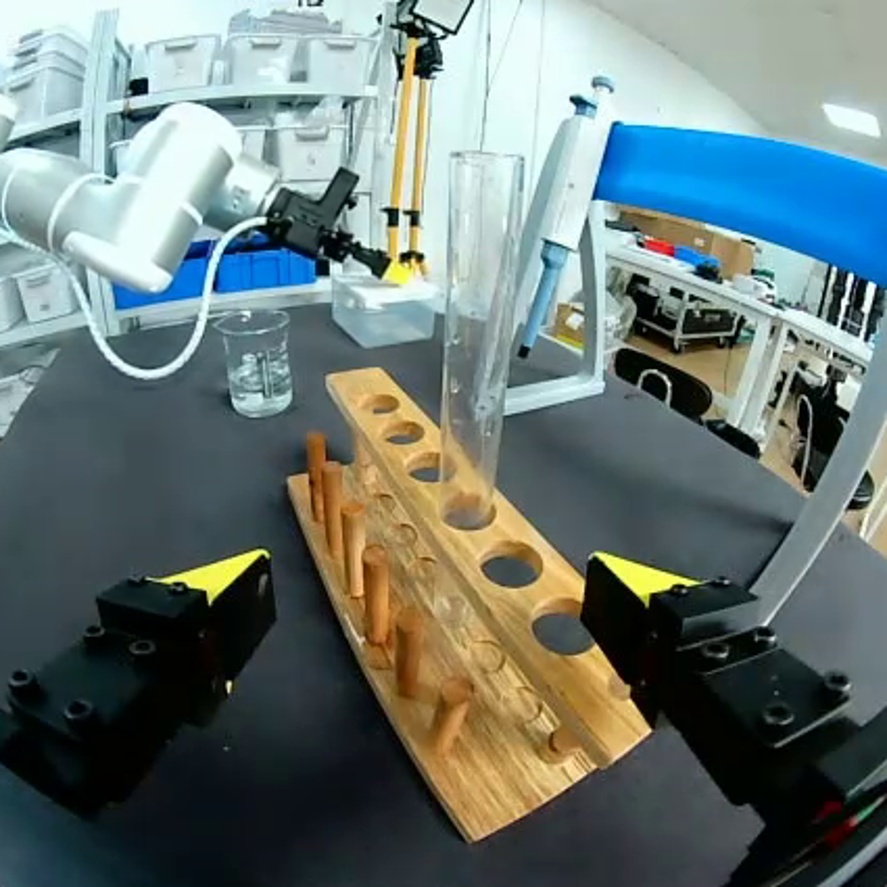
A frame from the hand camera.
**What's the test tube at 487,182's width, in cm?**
About 1.9 centimetres.

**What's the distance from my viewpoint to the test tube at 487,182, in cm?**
About 10.3 centimetres.

